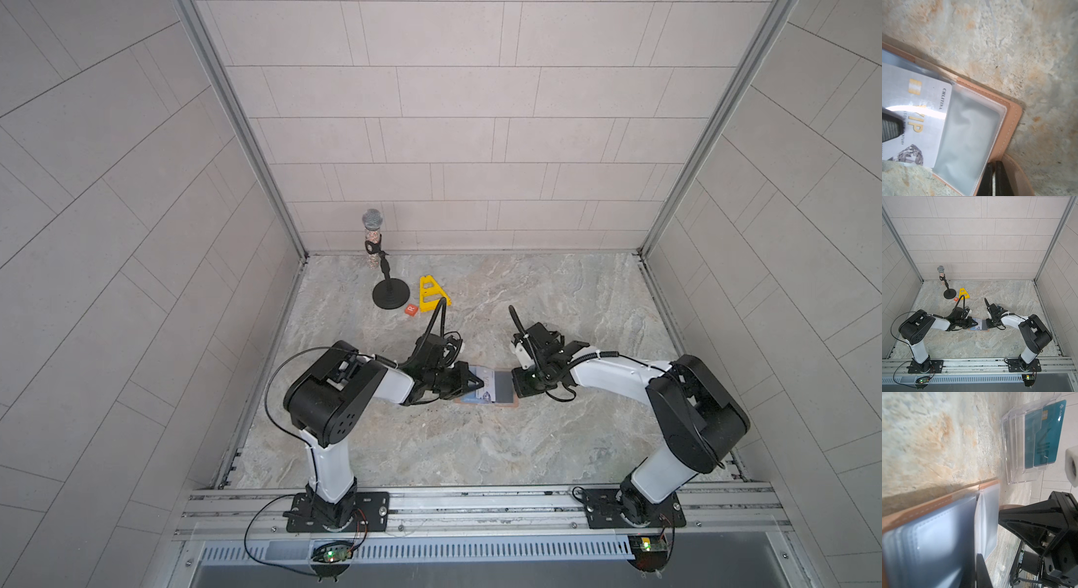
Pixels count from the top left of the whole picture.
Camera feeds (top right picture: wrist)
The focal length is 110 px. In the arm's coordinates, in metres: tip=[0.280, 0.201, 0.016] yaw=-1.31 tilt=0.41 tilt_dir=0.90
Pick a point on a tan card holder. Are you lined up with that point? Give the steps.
Tan card holder: at (1014, 108)
Where the gripper would land: (997, 161)
Offset right in the image ≈ 0.015 m
Offset up in the image ≈ 0.048 m
Image right, in the arm's axes = (cos(yaw), sin(yaw)) = (cos(-1.31), sin(-1.31)) = (0.258, -0.966)
Image up, in the arm's axes = (-sin(yaw), cos(yaw)) = (0.966, 0.258)
Move = offset right × image right + offset up × image up = 0.015 × (0.258, -0.966) + 0.048 × (0.966, 0.258) = (0.050, -0.002) m
Goal = tip + move = (0.280, 0.201) + (0.050, -0.002) = (0.330, 0.199) m
Length of the move = √(0.050² + (-0.002)²) = 0.050 m
Lined up (within 0.02 m)? 0.050 ≥ 0.02, so no
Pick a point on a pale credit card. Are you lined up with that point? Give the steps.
Pale credit card: at (914, 101)
Where the gripper would land: (997, 161)
Offset right in the image ≈ -0.068 m
Offset up in the image ≈ 0.051 m
Image right, in the arm's axes = (cos(yaw), sin(yaw)) = (cos(-1.31), sin(-1.31)) = (0.258, -0.966)
Image up, in the arm's axes = (-sin(yaw), cos(yaw)) = (0.966, 0.258)
Move = offset right × image right + offset up × image up = -0.068 × (0.258, -0.966) + 0.051 × (0.966, 0.258) = (0.032, 0.079) m
Goal = tip + move = (0.280, 0.201) + (0.032, 0.079) = (0.312, 0.280) m
Length of the move = √(0.032² + 0.079²) = 0.085 m
Lined up (within 0.02 m)? 0.085 ≥ 0.02, so no
